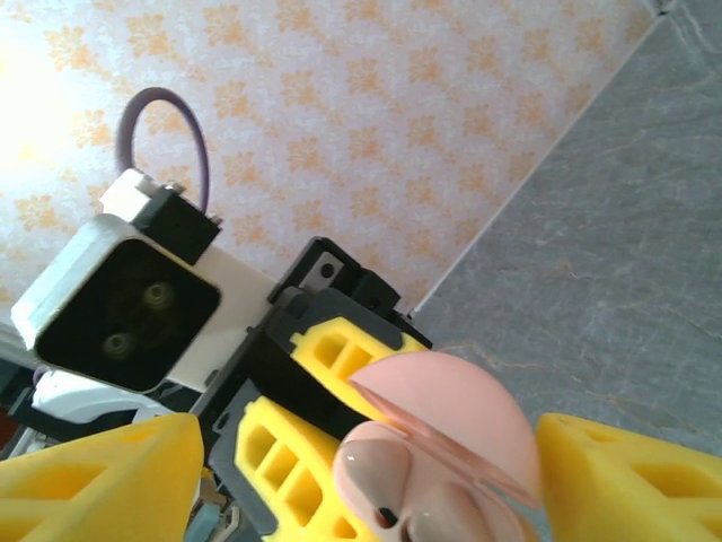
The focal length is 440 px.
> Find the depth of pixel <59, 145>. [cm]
57.9 cm
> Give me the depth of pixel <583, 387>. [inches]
17.2 in
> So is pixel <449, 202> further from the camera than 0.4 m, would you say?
Yep
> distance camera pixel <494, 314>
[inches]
23.0 in
